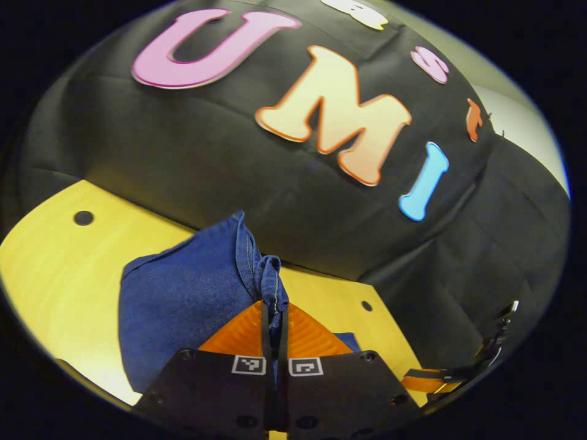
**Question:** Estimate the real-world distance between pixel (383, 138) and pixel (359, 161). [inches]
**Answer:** Approx. 3.5 in.

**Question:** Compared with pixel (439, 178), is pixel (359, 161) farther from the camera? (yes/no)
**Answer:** No.

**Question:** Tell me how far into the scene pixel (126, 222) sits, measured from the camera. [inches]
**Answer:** Approx. 12.9 in.

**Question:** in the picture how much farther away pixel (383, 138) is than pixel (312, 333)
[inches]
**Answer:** Approx. 11.0 in.

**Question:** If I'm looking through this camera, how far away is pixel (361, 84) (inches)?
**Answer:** Approx. 11.4 in.

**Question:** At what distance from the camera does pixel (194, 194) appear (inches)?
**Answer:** Approx. 14.9 in.

